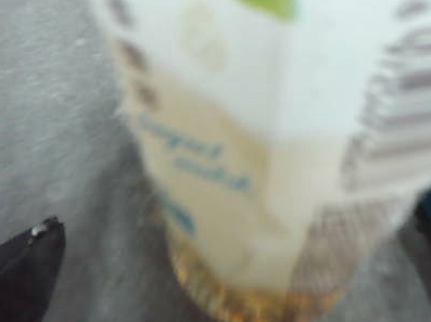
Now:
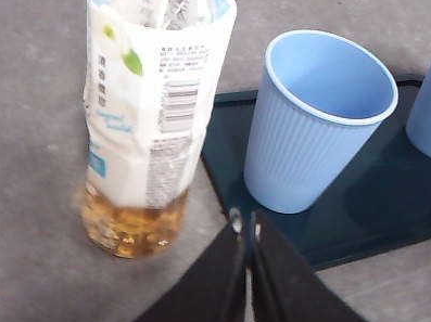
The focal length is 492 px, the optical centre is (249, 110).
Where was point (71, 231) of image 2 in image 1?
[159, 276]
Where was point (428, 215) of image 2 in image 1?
out of view
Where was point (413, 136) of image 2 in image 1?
out of view
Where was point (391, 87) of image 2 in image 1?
out of view
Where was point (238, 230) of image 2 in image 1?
on the gripper
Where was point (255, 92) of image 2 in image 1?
out of view
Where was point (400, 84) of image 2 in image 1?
out of view
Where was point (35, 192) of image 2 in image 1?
[100, 200]
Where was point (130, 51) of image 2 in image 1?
out of view
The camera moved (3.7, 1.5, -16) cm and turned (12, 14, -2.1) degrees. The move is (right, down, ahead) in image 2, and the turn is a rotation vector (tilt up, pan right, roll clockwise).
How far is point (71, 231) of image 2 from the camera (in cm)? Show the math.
Same point in image 1: (159, 276)
Lens distortion: small
Corrected for the turn = (159, 276) rotated by (-12, -14, 2.1) degrees = (-1, 417)
Parallax in y = 417 - 231 = 186 px
Pixels from centre = 417 - 110 = 307 px
Depth = (focal length * move down - pixels from centre * move ahead) / parallax = (492 * 1.5 - 307 * (-16)) / 186 = (738 - (-4912)) / 186 = 5650 / 186 = 30.4 cm
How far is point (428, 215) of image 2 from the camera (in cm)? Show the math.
Same point in image 1: out of view, so can't triangulate
Depth ~ 37.8 cm
